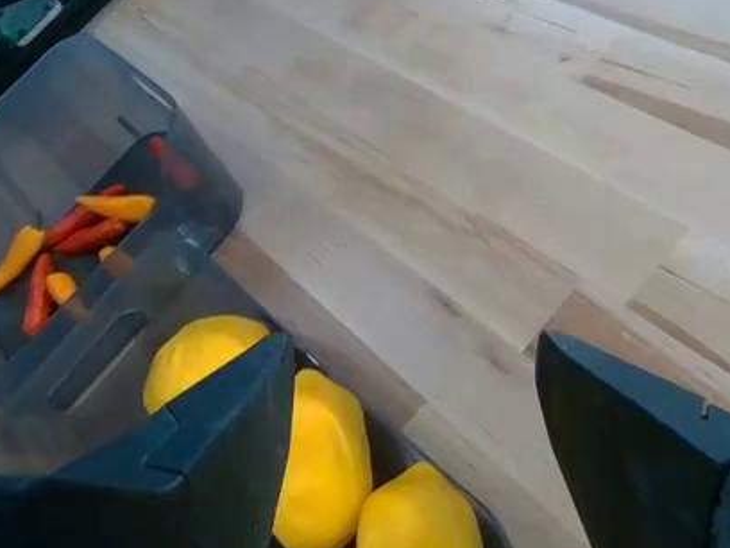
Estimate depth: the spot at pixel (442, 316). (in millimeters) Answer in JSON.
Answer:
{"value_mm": 280}
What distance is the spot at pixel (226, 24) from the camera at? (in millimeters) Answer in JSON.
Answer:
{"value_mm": 432}
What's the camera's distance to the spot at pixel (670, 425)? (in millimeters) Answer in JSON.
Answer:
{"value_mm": 69}
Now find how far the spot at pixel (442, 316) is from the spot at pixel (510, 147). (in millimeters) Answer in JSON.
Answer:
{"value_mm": 98}
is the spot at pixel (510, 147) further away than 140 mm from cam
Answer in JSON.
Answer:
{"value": true}
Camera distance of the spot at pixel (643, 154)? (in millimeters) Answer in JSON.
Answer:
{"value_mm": 276}
